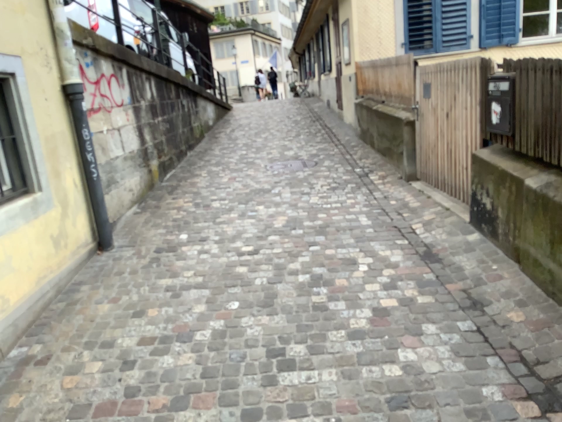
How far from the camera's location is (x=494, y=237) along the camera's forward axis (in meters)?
3.22

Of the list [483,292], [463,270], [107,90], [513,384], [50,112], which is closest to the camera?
[513,384]

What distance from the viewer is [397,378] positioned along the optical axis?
82.1 inches

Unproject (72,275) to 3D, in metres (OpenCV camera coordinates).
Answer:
(-1.51, 0.47, 3.40)

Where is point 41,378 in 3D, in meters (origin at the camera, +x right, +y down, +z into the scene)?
(-1.17, 0.83, 2.29)

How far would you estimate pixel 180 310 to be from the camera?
2830 mm

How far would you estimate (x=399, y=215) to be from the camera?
4109 millimetres

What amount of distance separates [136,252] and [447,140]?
2.87m

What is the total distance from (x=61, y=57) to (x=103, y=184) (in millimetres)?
1048

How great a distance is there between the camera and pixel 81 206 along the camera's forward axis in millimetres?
3664

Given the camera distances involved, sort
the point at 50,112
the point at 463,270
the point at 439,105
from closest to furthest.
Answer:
the point at 463,270 → the point at 50,112 → the point at 439,105

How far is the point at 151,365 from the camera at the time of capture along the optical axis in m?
2.33

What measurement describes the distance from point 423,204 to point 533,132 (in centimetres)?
166

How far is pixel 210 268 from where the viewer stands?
3359 mm

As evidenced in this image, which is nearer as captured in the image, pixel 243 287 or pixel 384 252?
pixel 243 287

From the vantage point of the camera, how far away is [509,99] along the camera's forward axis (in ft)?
9.74

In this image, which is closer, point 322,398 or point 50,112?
point 322,398

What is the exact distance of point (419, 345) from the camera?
230 cm

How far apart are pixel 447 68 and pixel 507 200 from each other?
4.72 ft

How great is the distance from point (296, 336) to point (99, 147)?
102 inches

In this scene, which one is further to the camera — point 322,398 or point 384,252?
point 384,252

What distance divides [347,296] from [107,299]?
62.0 inches

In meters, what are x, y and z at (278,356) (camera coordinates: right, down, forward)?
(0.01, 0.73, 2.31)
